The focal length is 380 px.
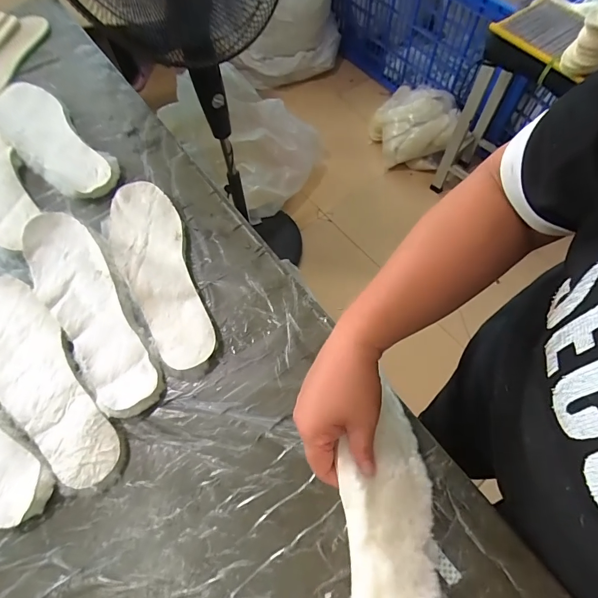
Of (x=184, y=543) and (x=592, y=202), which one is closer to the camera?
(x=592, y=202)

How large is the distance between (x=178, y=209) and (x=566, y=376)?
18.36 inches

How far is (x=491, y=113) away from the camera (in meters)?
1.389

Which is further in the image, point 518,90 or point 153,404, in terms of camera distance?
point 518,90

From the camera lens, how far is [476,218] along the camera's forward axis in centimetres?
31.8

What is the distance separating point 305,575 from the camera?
35.7 cm

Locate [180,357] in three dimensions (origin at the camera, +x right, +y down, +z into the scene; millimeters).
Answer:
(-132, 65, 427)

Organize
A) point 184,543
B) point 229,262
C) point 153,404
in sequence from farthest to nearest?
point 229,262 > point 153,404 > point 184,543

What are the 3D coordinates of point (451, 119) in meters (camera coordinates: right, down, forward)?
(0.578, -0.681, 1.449)

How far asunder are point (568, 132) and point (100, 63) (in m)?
0.700

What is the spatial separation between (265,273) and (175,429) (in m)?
0.210

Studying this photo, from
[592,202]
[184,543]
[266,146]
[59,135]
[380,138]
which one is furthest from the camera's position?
[380,138]

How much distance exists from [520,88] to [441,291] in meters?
1.426

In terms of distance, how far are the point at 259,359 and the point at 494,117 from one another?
1454mm

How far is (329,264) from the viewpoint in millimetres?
1378

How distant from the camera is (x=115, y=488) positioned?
39.0 centimetres

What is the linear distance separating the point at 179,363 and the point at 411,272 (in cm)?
26.5

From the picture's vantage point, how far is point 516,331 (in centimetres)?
40.4

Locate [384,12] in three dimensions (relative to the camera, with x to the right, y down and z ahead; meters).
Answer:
(0.332, -1.109, 1.484)

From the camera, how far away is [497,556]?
360 millimetres

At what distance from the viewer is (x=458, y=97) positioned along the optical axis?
1475 millimetres

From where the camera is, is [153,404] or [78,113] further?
[78,113]

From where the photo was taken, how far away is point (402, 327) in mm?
329
